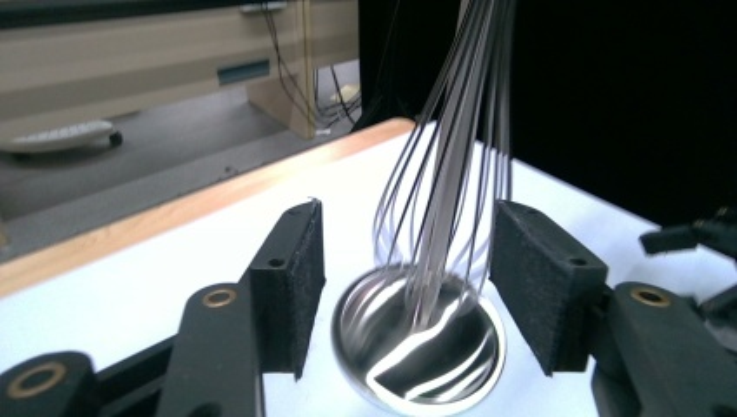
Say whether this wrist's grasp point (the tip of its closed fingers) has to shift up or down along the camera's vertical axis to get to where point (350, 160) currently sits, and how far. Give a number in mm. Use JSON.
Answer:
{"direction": "up", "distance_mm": 75}

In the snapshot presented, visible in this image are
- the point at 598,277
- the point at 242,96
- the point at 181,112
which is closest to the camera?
the point at 598,277

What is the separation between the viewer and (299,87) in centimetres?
159.5

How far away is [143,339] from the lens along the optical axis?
1.007 ft

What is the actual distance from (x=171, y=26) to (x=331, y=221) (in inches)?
44.21

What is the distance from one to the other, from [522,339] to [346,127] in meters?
1.608

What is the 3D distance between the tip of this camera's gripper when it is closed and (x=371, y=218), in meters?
0.326

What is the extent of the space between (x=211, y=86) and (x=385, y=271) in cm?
126.0

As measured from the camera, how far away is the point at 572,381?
0.295m

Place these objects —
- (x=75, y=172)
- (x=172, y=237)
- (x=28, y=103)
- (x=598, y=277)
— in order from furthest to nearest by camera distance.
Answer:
(x=75, y=172) > (x=28, y=103) > (x=172, y=237) > (x=598, y=277)

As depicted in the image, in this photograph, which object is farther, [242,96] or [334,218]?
[242,96]

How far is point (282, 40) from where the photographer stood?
1.436m

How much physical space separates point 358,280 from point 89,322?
23.3 centimetres

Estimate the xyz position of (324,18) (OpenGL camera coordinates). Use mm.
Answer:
(-176, 753, -1484)

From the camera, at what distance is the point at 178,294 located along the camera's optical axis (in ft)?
1.124

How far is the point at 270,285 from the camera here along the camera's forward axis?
71 mm

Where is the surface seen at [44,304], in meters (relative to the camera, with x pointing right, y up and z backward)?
(-0.284, -0.084, -0.328)

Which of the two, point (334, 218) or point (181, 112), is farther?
point (181, 112)

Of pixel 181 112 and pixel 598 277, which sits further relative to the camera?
pixel 181 112

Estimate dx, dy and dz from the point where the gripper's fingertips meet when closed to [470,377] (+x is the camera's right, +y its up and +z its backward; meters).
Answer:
(0.069, -0.123, -0.177)

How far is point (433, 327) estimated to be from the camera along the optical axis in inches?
12.62

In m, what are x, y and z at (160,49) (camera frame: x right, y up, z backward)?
(-0.667, 0.511, -1.200)

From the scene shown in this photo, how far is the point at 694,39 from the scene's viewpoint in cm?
60.3

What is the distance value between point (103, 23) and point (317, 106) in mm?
837

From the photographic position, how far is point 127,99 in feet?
3.986

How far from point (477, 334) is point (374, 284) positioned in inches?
3.95

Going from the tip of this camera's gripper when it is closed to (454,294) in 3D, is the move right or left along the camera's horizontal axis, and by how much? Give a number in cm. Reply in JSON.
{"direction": "right", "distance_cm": 7.0}
